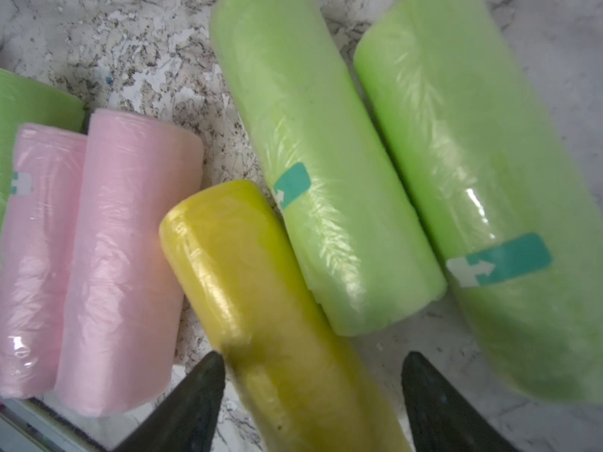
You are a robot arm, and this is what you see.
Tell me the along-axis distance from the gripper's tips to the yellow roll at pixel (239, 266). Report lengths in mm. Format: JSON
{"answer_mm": 16}
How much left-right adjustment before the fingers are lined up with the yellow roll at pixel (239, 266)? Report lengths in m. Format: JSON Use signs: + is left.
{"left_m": 0.025}
